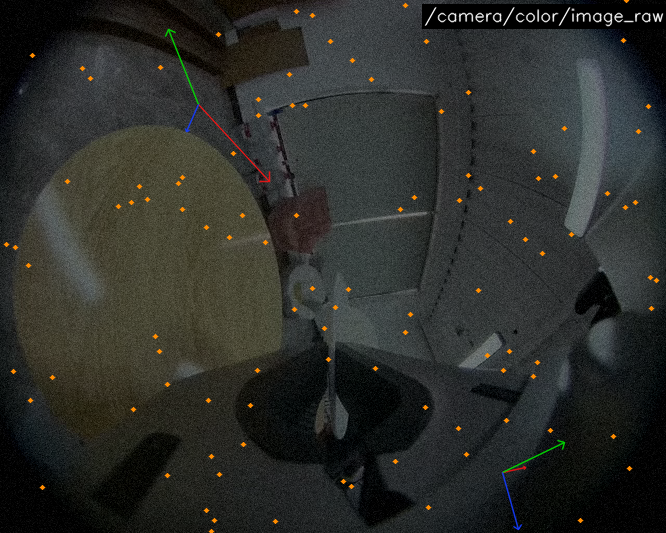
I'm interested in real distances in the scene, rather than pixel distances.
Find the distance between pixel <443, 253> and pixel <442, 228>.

0.45 m.

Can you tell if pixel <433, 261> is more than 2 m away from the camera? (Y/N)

Y.

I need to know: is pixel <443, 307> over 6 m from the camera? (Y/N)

N.

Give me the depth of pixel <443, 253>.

2.34 m.

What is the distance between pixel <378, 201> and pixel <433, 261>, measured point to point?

1.49 m.

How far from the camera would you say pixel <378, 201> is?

2.12 m.

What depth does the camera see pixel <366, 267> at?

2.81 m.

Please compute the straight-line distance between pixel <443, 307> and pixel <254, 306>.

3.59 m.

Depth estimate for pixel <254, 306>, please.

0.37 m.

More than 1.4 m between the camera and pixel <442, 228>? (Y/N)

Y.

